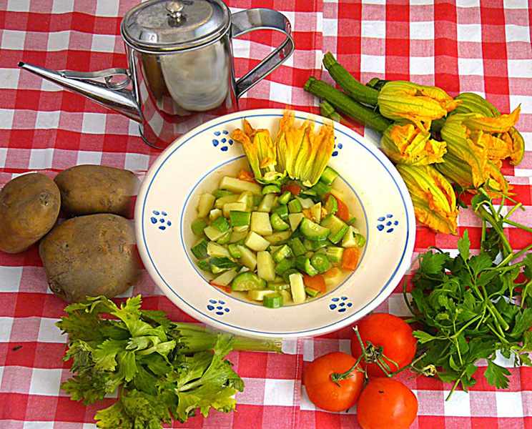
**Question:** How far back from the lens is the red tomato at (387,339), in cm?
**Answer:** Around 84.8 centimeters.

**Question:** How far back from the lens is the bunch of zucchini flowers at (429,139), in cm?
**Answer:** Around 96.5 centimeters.

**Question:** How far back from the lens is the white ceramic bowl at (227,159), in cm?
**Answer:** Around 92.4 centimeters.

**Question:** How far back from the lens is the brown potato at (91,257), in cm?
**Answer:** Around 86.9 centimeters.

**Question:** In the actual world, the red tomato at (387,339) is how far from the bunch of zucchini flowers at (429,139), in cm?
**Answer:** It's about 24.1 centimeters.

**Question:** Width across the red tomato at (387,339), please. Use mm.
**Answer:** Something like 63 millimeters.

